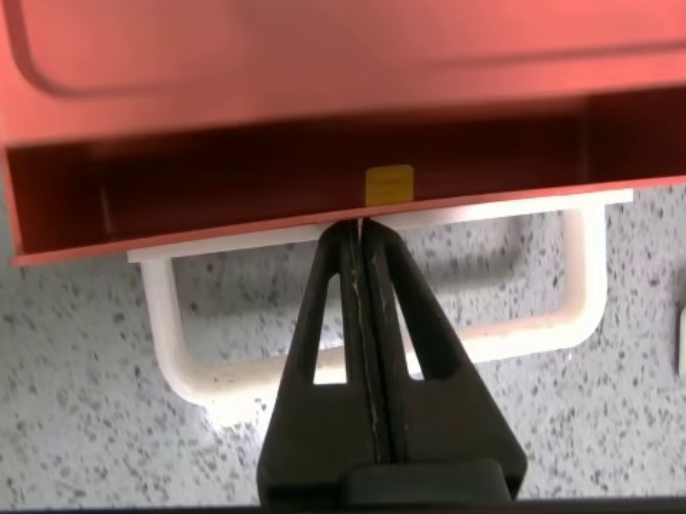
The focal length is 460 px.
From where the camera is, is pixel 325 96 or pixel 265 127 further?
pixel 265 127

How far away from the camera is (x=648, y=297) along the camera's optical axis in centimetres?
21.6

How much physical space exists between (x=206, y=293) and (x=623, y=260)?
0.18 m

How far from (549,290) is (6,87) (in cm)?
20.3

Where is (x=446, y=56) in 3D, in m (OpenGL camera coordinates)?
(0.024, 0.047, -0.108)

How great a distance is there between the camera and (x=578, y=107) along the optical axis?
171 millimetres

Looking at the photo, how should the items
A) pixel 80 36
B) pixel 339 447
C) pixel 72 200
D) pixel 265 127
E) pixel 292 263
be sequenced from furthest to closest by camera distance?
pixel 292 263 > pixel 265 127 > pixel 72 200 > pixel 80 36 > pixel 339 447

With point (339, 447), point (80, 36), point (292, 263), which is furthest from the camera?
point (292, 263)

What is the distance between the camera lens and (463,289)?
0.650ft

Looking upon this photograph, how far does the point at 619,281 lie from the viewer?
0.21m

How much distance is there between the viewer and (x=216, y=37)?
99mm

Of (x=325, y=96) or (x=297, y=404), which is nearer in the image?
(x=297, y=404)

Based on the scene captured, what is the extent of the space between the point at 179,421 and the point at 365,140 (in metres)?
0.13

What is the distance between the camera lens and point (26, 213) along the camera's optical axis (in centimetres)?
10.4

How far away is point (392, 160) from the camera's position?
170 millimetres

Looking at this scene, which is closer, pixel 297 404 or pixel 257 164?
pixel 297 404

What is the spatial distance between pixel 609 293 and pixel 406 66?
0.16 metres

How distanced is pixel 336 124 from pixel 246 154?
3.4cm

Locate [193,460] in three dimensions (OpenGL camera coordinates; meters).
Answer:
(-0.061, -0.083, -0.184)

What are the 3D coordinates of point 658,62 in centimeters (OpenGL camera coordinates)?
(7.7, 4.8, -11.5)

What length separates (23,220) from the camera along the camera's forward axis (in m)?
0.10

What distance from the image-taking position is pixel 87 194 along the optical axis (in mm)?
144

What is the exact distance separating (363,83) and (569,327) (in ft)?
0.39
